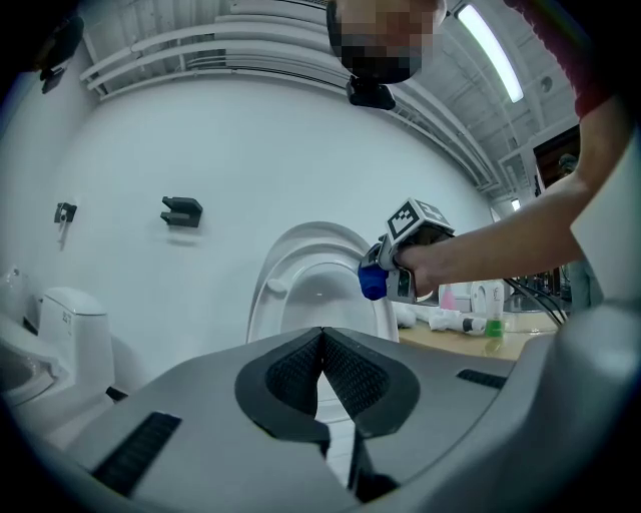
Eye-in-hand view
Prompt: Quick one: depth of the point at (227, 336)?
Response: approx. 0.569 m

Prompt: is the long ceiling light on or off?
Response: on

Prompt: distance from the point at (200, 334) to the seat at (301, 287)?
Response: approx. 0.569 m

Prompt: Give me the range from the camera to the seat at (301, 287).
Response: approx. 0.409 m

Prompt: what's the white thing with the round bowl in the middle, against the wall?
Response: a toilet

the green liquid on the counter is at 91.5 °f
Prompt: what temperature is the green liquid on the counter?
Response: 91.5 °f

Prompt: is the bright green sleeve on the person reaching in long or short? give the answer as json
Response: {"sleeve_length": "short", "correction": "the sleeve is dark red, not bright green"}

